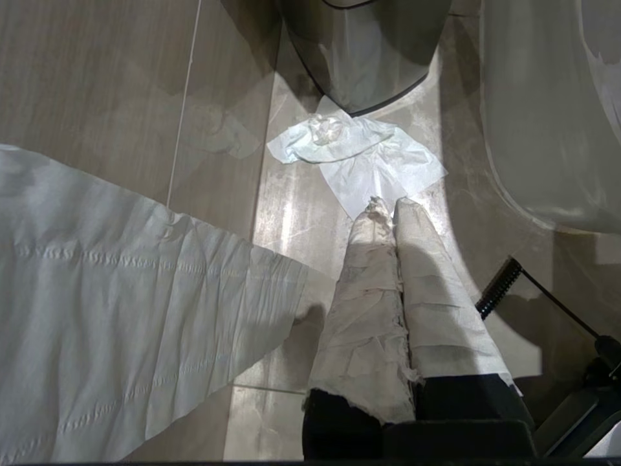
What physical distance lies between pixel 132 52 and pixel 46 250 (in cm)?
25.6

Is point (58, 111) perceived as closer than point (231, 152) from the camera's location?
Yes

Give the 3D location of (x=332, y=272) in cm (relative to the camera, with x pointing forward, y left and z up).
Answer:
(64.6, -3.6, -6.0)

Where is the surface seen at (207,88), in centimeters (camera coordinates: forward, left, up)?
(45.4, 10.7, 15.2)

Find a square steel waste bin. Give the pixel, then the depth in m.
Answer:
(357, 58), 0.509 m

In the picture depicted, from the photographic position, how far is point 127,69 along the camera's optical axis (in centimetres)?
32.6

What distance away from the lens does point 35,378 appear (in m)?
0.13

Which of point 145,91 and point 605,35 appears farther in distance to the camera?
point 145,91

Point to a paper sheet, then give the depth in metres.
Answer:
(65, 292), 0.134 metres

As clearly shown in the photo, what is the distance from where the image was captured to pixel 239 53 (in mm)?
535

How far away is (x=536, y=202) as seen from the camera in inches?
23.59

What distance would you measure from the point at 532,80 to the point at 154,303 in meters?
0.52

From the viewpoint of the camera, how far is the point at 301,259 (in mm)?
657

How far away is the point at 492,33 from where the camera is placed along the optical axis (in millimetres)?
625

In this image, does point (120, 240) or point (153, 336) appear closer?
point (120, 240)

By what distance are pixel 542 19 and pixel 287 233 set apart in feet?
1.44

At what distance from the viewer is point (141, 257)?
0.568 feet

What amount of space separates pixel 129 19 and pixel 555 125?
450 millimetres

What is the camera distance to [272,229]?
668mm
